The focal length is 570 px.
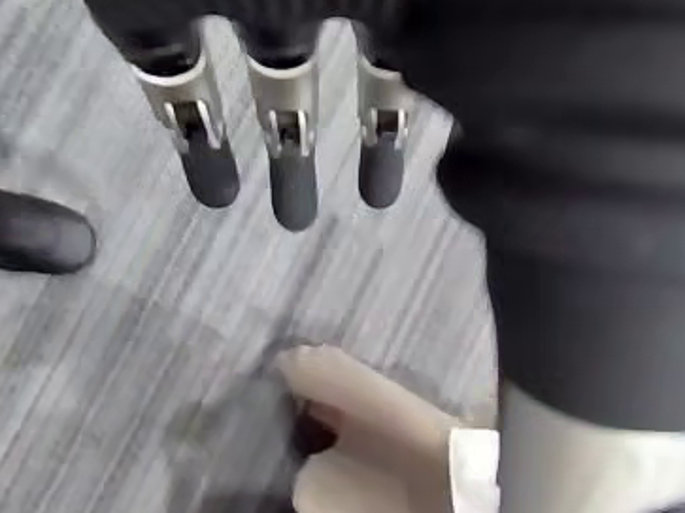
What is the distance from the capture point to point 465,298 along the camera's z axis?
0.745 m

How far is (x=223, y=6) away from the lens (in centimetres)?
7.8

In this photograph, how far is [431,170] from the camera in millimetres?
714

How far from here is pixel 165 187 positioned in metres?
0.583

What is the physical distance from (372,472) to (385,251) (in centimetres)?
30.6

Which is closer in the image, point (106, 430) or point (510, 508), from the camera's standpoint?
point (510, 508)

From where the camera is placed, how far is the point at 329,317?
657 mm

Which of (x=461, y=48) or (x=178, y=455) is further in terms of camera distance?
(x=178, y=455)

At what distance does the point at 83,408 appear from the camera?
1.816 ft

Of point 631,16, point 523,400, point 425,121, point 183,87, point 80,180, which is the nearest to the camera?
point 631,16

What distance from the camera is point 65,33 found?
547 millimetres

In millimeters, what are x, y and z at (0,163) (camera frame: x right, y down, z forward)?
(-313, -85, 526)

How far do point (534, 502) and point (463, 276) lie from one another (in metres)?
0.682

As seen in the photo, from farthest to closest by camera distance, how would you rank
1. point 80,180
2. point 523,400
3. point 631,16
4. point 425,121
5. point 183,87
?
point 425,121
point 80,180
point 183,87
point 523,400
point 631,16

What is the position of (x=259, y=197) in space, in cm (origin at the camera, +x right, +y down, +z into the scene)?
(-9.0, -6.4, 62.2)

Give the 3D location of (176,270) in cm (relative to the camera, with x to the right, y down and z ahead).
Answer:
(-17.2, 1.5, 58.7)

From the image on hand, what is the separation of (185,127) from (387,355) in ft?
1.904

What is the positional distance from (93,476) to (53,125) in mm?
345

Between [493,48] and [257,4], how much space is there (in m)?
0.035

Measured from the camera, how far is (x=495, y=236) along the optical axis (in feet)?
0.198

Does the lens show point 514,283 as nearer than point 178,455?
Yes

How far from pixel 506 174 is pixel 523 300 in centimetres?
1.4

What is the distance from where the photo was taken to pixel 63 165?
1.795ft
